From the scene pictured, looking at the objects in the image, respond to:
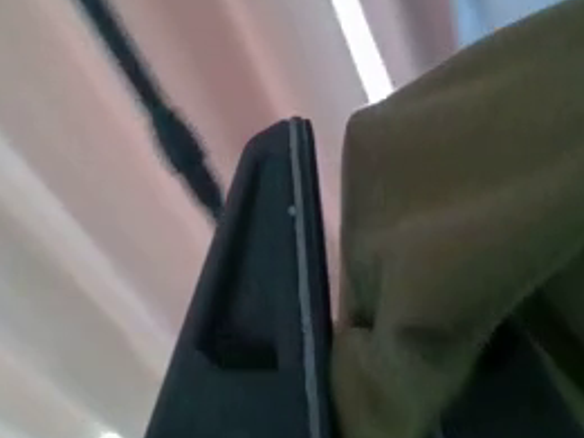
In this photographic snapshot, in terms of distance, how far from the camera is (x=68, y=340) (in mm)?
1019

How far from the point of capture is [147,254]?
898 mm

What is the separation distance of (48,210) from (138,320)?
0.810 feet

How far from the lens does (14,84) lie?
677mm

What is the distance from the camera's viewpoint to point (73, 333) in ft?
3.31

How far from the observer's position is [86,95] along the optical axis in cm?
68.9

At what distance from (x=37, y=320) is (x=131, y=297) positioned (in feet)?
0.45

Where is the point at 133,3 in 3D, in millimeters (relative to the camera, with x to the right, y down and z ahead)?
(-138, -188, 627)

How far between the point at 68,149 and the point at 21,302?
0.29 metres

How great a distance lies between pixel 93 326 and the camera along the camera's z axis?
1.00 meters

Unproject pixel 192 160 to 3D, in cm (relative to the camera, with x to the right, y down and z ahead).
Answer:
(-8.0, -4.7, 57.9)

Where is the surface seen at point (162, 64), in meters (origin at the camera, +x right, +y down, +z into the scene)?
(-0.122, -0.147, 0.683)

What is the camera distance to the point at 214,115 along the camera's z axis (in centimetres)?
72.8

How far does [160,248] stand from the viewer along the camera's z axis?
0.89 metres

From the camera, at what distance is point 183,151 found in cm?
57.2
